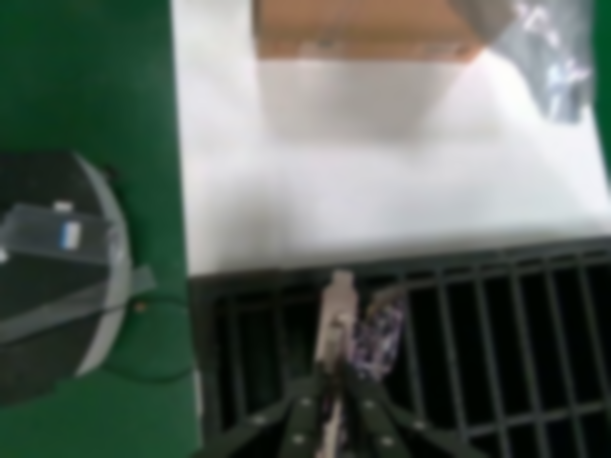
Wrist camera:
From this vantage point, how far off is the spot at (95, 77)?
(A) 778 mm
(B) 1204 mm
(B) 1204 mm
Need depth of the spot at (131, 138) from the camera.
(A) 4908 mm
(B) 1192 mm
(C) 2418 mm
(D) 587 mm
(B) 1192 mm
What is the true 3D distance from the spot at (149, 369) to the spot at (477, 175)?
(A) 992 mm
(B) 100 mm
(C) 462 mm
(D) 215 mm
(A) 992 mm
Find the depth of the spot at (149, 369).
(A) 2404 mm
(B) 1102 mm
(B) 1102 mm
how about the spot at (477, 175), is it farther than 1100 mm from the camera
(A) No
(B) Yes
(A) No
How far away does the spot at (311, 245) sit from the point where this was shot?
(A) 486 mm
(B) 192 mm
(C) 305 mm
(A) 486 mm
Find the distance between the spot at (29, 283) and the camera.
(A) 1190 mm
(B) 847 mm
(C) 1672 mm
(B) 847 mm
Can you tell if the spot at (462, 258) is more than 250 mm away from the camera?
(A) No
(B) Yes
(B) Yes
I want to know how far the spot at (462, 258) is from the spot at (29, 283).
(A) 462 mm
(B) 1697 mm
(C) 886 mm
(C) 886 mm
